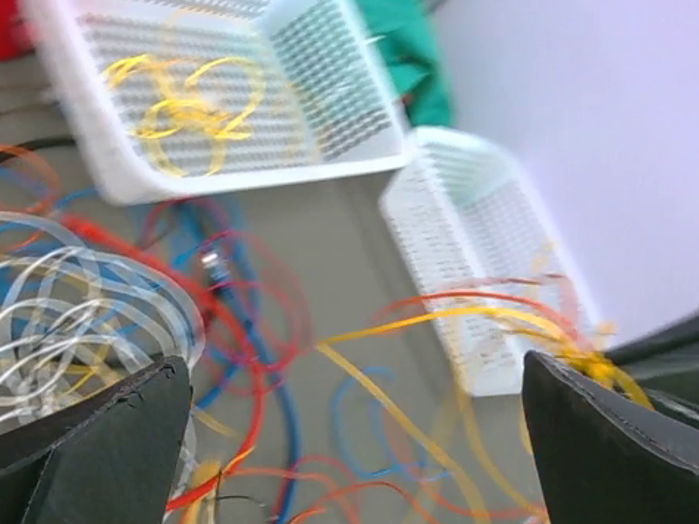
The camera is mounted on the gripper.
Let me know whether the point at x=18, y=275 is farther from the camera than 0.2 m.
Yes.

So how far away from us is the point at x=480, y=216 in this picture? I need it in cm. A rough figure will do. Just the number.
87

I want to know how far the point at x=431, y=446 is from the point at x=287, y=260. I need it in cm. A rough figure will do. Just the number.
25

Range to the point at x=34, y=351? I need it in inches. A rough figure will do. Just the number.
14

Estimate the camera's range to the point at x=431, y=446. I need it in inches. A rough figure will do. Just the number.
23

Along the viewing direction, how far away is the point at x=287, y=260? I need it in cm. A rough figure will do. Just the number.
58

